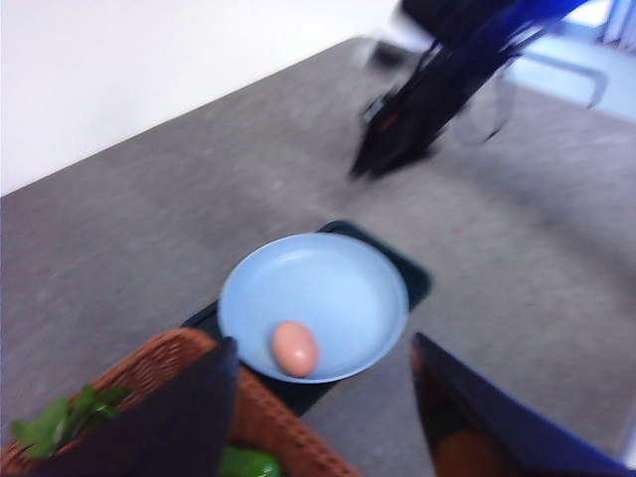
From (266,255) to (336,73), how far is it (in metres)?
0.58

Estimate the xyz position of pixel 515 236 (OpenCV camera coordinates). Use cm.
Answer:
(25.3, -0.3, 62.2)

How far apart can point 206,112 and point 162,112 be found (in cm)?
8.0

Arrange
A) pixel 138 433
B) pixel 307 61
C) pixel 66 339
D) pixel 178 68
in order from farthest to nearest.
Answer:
pixel 307 61, pixel 178 68, pixel 66 339, pixel 138 433

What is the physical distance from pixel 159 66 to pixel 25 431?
2.000ft

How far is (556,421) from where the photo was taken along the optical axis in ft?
1.43

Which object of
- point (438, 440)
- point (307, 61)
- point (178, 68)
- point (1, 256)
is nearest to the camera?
point (438, 440)

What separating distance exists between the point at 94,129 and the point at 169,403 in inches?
30.15

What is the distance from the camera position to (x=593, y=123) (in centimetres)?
84.2

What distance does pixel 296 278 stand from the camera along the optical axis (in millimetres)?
558

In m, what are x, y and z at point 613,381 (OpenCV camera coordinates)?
(0.292, 0.148, 0.468)

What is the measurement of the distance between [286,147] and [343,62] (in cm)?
37.5

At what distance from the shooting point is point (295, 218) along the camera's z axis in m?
0.65

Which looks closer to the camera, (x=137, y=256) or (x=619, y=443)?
(x=619, y=443)

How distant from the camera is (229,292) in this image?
51.9cm

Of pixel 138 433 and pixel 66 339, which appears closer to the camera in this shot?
pixel 138 433

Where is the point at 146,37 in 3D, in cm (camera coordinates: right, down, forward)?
(-29.5, -32.1, 72.7)

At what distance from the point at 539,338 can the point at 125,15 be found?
2.378 feet

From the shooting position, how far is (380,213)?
65.6 cm

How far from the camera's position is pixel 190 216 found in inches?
25.47

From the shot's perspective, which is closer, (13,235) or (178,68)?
(13,235)

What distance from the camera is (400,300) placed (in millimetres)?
519

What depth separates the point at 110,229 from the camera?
62.7 cm
